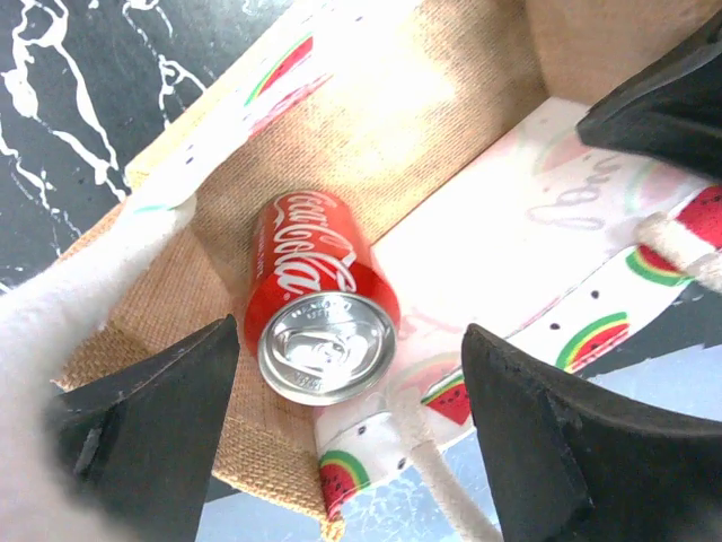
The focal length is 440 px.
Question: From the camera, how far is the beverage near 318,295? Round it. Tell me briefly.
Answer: About 6 inches.

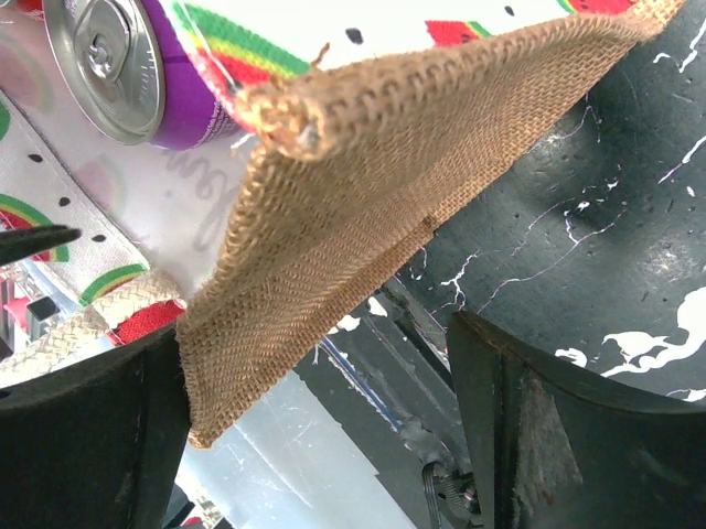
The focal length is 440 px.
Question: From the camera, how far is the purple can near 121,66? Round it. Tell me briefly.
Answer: About 5 inches.

